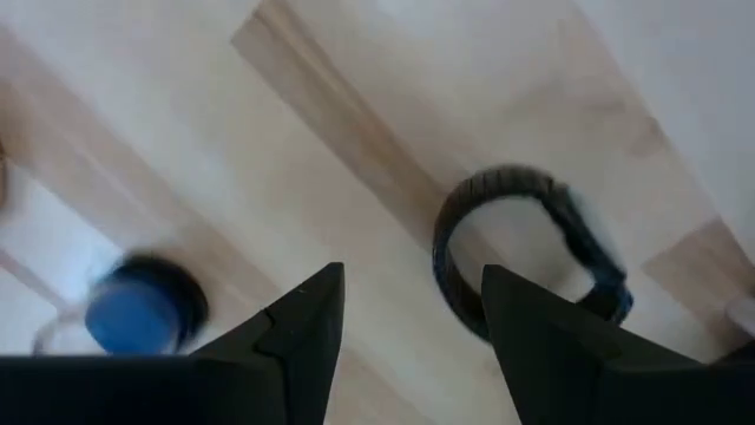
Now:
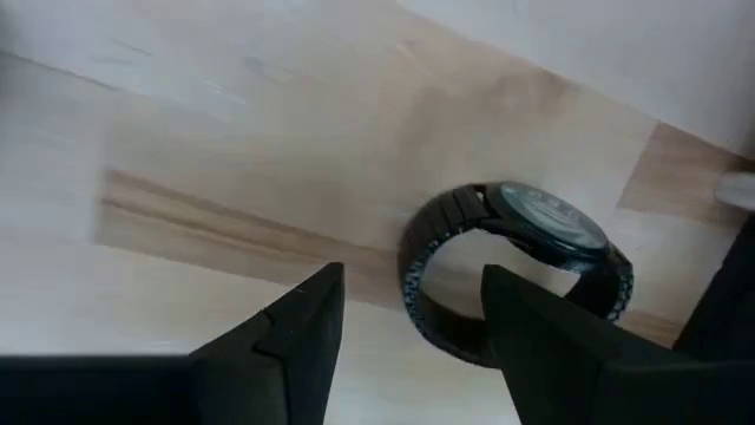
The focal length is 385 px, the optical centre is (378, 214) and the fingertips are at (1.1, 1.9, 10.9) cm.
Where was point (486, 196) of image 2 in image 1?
[552, 185]
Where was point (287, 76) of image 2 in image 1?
out of view
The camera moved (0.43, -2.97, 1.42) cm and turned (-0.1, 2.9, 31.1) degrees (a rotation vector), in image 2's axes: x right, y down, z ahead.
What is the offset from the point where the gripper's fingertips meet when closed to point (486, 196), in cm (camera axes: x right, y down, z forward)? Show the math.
Same point in image 1: (552, 185)
Lens distortion: small
Corrected for the turn = (552, 185) rotated by (0.1, -2.9, -31.1) degrees = (491, 106)
Disparity in y = 106 - 196 = -90 px
Pixels from centre = 106 - 214 = -108 px
Depth = (focal length * move down - pixels from centre * move ahead) / disparity = (385 * (-2.97) - (-108) * 1.42) / (-90) = (-1143.45 - (-153.36)) / (-90) = -990.09 / (-90) = 11.0 cm
Right of the camera = (x - centre x) * depth / focal length = (486 - 378) * 11.0 / 385 = 3.1 cm
Down from the camera = (y - centre y) * depth / focal length = (196 - 214) * 11.0 / 385 = -0.5 cm
From the fingertips = (right, down, depth) - fingertips = (3.1, -0.5, 11.0) - (1.1, 1.9, 10.9) = (2.0, -2.4, 0.1) cm
Would the fingertips close on that exact spot? no
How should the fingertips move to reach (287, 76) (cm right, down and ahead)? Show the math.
Same point in image 1: out of view, so can't triangulate
Depth ~ 10.3 cm
Right of the camera = (x - centre x) * depth / focal length = (287 - 378) * 10.3 / 385 = -2.4 cm
Down from the camera = (y - centre y) * depth / focal length = (76 - 214) * 10.3 / 385 = -3.7 cm
From the fingertips = (right, down, depth) - fingertips = (-2.4, -3.7, 10.3) - (1.1, 1.9, 10.9) = (-3.5, -5.6, -0.6) cm
Would the fingertips close on that exact spot? no
